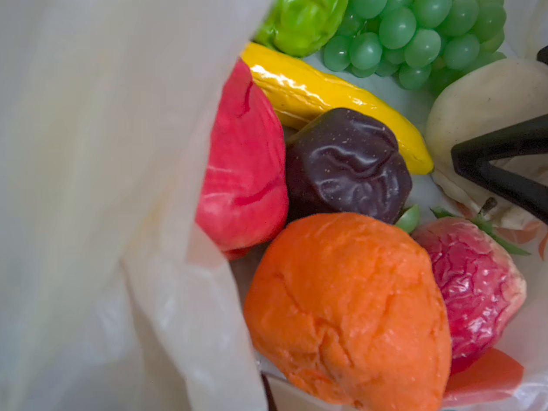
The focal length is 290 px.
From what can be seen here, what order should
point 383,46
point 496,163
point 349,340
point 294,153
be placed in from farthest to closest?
point 383,46
point 496,163
point 294,153
point 349,340

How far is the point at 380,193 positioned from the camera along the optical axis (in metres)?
0.116

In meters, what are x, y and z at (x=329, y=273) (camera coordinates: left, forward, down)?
(-0.015, 0.083, 0.018)

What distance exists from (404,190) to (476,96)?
73mm

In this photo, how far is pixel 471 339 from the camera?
4.57 inches

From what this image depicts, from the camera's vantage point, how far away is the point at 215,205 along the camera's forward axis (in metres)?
0.079

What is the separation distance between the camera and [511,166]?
0.468ft

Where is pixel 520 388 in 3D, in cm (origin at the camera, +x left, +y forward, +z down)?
(-9.7, 12.0, 6.8)

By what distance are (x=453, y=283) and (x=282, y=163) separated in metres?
0.079

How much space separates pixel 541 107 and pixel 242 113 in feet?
0.484

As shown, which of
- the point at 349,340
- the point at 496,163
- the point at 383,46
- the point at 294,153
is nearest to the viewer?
the point at 349,340

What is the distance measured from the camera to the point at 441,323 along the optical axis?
0.086 metres

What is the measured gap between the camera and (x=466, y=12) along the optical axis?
0.172 metres

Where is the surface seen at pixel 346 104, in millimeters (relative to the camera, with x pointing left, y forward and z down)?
(-33, 143, -44)

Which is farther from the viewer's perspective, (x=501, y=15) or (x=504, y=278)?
(x=501, y=15)

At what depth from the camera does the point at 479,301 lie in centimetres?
11.7

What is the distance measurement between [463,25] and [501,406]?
175 millimetres

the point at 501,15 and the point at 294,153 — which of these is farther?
the point at 501,15

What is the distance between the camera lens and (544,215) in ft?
0.408

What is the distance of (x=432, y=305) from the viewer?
86 mm

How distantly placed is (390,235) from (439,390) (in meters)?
0.041

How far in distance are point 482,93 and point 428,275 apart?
4.42 inches

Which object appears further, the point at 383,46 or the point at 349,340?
the point at 383,46
